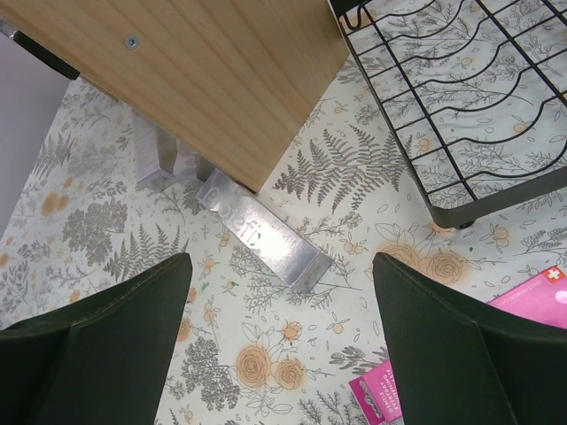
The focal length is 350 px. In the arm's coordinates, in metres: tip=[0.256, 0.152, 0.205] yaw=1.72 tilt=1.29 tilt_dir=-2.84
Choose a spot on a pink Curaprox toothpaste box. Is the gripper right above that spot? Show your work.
Pink Curaprox toothpaste box: at (538, 300)
Spot straight below the gripper: (382, 308)
Offset right in the picture ≈ 0.111 m
Offset up in the picture ≈ -0.004 m
Picture right, in the arm's axes = (cos(yaw), sin(yaw)) = (cos(1.72), sin(1.72)) = (-0.149, 0.989)
Picture up, in the arm's axes = (-sin(yaw), cos(yaw)) = (-0.989, -0.149)
Move = offset right × picture right + offset up × picture up = 0.111 × (-0.149, 0.989) + (-0.004) × (-0.989, -0.149) = (-0.013, 0.110) m
Goal = tip + move = (0.256, 0.152) + (-0.013, 0.110) = (0.243, 0.262) m
Length of the move = √((-0.013)² + 0.110²) = 0.111 m
Lined up (within 0.02 m)? 0.111 ≥ 0.02, so no
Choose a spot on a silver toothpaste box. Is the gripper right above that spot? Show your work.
Silver toothpaste box: at (296, 261)
Spot straight below the gripper: (382, 308)
Offset right in the picture ≈ -0.065 m
Offset up in the picture ≈ 0.042 m
Picture right, in the arm's axes = (cos(yaw), sin(yaw)) = (cos(1.72), sin(1.72)) = (-0.149, 0.989)
Picture up, in the arm's axes = (-sin(yaw), cos(yaw)) = (-0.989, -0.149)
Move = offset right × picture right + offset up × picture up = -0.065 × (-0.149, 0.989) + 0.042 × (-0.989, -0.149) = (-0.032, -0.071) m
Goal = tip + move = (0.256, 0.152) + (-0.032, -0.071) = (0.224, 0.081) m
Length of the move = √((-0.032)² + (-0.071)²) = 0.078 m
Lined up (within 0.02 m)? 0.078 ≥ 0.02, so no
